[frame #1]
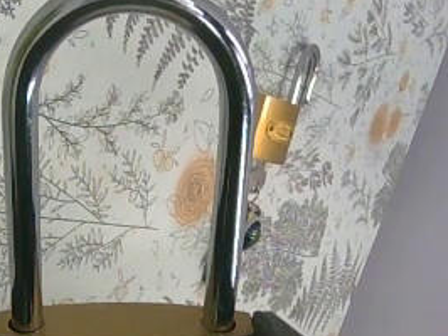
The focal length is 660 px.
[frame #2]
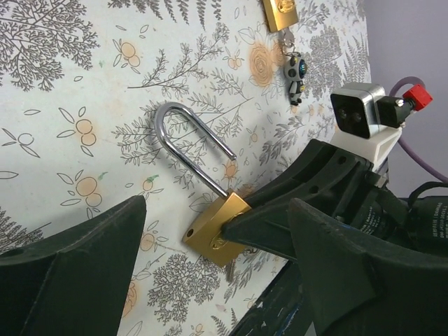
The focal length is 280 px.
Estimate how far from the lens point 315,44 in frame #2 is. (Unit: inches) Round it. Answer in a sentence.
The image puts point 315,44 in frame #2 at a depth of 15 in.
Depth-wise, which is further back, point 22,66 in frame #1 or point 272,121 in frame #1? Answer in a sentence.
Of the two, point 22,66 in frame #1 and point 272,121 in frame #1, the farther is point 272,121 in frame #1.
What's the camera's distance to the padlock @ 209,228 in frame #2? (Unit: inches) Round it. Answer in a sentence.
By my estimate, the padlock @ 209,228 in frame #2 is 9 in from the camera.
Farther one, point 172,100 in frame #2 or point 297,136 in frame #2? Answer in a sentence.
Comparing point 172,100 in frame #2 with point 297,136 in frame #2, the object at greater depth is point 297,136 in frame #2.
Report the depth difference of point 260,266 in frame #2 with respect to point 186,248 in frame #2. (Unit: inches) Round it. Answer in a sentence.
From the viewpoint, point 260,266 in frame #2 is farther than point 186,248 in frame #2 by approximately 3 in.
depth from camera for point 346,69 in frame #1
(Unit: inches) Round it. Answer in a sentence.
In camera coordinates, point 346,69 in frame #1 has a depth of 21 in.
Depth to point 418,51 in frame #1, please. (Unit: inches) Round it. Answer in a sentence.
The range from the camera to point 418,51 in frame #1 is 26 in.
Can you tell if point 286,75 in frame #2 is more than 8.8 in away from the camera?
Yep
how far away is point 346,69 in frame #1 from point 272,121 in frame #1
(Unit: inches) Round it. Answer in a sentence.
The direct distance between point 272,121 in frame #1 and point 346,69 in frame #1 works out to 5 in.
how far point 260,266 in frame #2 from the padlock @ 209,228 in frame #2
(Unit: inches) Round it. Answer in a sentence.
As the crow flies, point 260,266 in frame #2 to the padlock @ 209,228 in frame #2 is 5 in.
